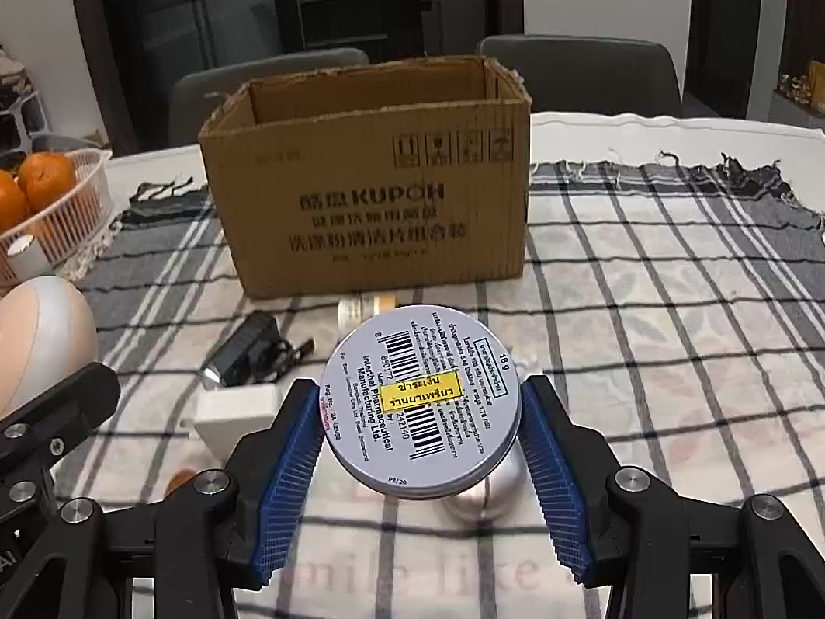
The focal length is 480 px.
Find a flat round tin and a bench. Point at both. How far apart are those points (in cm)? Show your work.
Flat round tin: pixel (421, 398), depth ≈ 11.0 cm
Bench: pixel (760, 352), depth ≈ 29.4 cm
Difference in the image plane ≈ 26.3 cm
Depth difference = 29.4 - 11.0 = 18.4 cm
Total distance = √(difference in the image plane² + depth difference²) = √(26.3² + 18.4²) = 32.1 cm
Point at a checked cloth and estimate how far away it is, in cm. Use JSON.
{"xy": [682, 352], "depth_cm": 30.6}
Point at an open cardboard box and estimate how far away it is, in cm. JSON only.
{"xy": [369, 190], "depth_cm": 32.5}
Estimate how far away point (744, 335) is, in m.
0.309
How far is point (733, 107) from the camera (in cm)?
257.1
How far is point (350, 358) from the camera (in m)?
0.118
